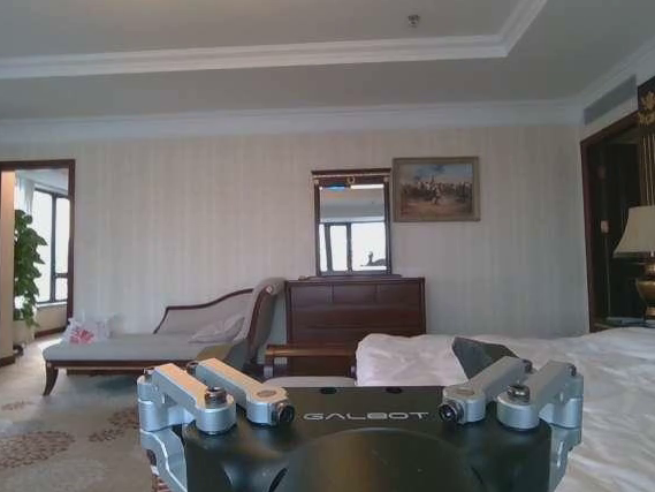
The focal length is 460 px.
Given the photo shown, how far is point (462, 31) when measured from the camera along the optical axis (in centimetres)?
309.9

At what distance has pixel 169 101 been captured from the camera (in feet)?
12.49

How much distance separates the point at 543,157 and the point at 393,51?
1872mm

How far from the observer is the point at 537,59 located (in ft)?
10.74

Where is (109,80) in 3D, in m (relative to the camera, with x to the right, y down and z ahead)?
(-1.616, -1.231, 3.337)

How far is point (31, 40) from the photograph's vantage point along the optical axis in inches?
117.01

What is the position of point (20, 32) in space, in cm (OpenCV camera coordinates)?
(-196.9, -136.5, 287.3)

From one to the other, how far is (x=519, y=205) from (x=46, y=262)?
5389mm

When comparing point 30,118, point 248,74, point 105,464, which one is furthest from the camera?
point 30,118

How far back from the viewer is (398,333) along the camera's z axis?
3648 millimetres

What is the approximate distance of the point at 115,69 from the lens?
3.22 meters

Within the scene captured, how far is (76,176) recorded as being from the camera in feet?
13.57

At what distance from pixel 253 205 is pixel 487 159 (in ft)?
7.13

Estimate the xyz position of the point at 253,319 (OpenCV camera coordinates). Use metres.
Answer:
(-0.554, 0.550, 3.398)

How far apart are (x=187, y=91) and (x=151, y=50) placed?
478mm

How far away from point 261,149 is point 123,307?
1.90 metres

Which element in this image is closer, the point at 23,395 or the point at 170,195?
the point at 23,395

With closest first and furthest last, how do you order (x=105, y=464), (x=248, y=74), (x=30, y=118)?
(x=105, y=464)
(x=248, y=74)
(x=30, y=118)

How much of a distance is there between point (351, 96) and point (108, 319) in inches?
114.97

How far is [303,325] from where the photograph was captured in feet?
11.98

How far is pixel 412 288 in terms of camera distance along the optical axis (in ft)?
12.05

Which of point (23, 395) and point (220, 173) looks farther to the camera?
point (220, 173)

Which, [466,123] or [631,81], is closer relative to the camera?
[631,81]
